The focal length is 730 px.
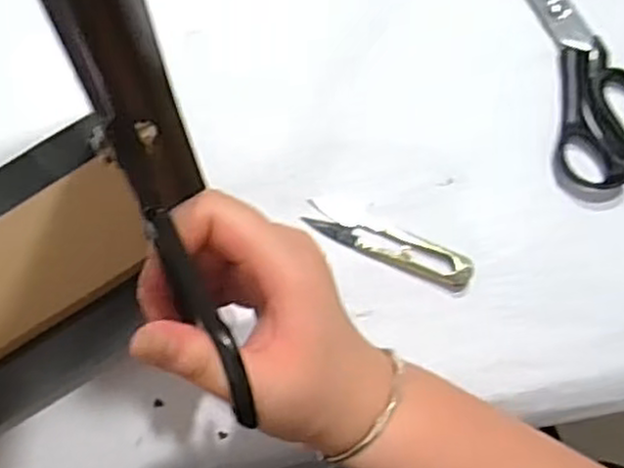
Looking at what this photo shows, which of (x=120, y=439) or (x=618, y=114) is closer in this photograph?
(x=120, y=439)

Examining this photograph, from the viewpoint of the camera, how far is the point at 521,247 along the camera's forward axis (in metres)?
0.458

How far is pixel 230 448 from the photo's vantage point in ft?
1.343

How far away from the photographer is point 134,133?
0.803 feet

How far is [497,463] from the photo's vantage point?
0.347 m

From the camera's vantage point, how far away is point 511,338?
449 mm

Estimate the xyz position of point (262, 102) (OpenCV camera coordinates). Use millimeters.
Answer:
(-32, -79, 464)

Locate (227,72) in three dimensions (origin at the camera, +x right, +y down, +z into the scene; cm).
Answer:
(-5.4, -9.7, 46.5)

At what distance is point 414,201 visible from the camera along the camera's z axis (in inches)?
18.14

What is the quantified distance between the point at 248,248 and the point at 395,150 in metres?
0.190

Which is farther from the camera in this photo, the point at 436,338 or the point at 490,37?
the point at 490,37

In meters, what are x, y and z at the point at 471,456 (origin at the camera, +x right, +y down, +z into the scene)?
(0.074, 0.106, 0.343)

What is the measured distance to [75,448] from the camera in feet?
1.320

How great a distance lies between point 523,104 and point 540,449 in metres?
0.212

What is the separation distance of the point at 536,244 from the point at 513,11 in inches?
5.80

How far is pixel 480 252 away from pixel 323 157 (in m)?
0.110

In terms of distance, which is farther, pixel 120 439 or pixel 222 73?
pixel 222 73

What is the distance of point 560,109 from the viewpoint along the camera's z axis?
0.477 m

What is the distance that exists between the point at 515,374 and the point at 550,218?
0.096m

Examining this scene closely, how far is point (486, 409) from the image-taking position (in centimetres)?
36.7

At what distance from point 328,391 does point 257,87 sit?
0.220 metres
